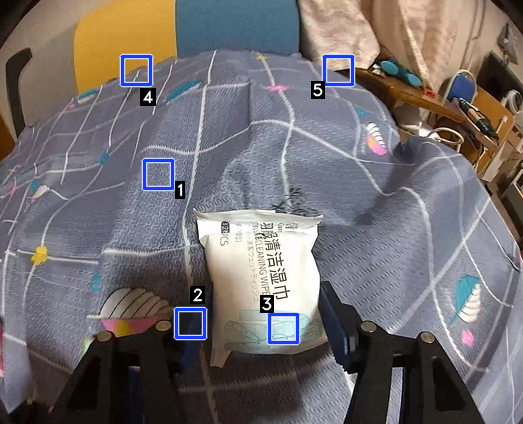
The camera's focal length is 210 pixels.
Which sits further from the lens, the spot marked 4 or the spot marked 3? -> The spot marked 4
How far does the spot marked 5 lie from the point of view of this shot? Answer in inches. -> 22.6 inches
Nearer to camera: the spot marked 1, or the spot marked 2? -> The spot marked 2
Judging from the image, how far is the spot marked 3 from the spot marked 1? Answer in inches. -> 6.5 inches
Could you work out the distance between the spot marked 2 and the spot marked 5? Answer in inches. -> 31.0 inches
